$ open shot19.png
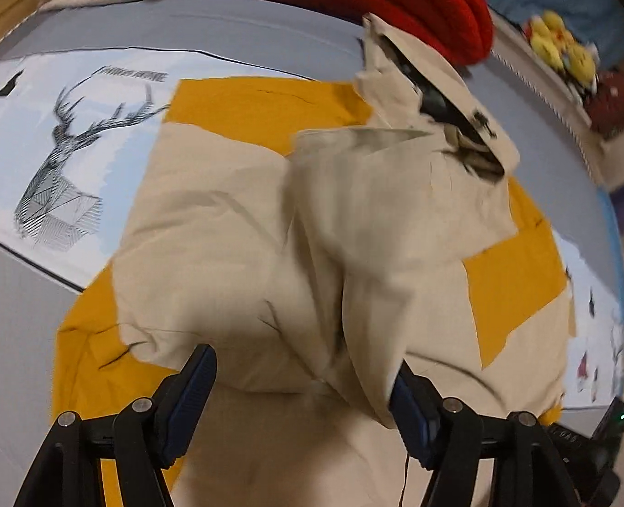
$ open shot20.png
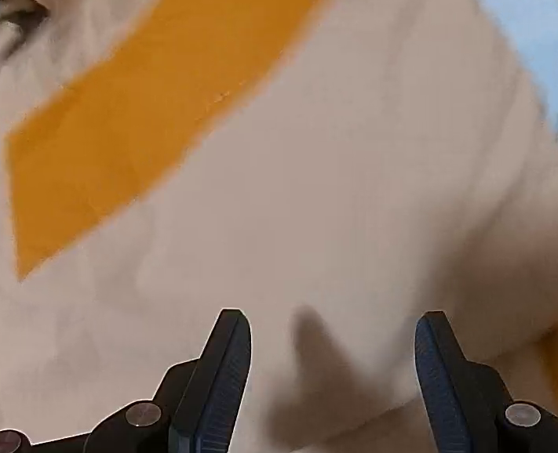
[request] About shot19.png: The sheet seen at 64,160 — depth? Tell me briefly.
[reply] Maybe 19.5 cm.
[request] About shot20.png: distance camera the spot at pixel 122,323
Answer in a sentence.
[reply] It's 20.3 cm away.
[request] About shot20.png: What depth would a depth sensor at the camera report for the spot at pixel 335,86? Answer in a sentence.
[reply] The spot at pixel 335,86 sits about 18.5 cm away.
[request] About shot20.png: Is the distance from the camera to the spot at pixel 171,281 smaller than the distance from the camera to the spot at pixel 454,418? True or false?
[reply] false
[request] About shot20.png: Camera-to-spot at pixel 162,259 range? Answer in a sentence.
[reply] It's about 20.1 cm away.
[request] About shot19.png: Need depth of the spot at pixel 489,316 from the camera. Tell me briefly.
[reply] Approximately 23.2 cm.
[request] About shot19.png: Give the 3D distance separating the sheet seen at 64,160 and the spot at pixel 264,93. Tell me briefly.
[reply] Roughly 22.4 cm in a straight line.
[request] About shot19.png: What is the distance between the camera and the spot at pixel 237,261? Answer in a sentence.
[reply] I'd say 19.6 cm.
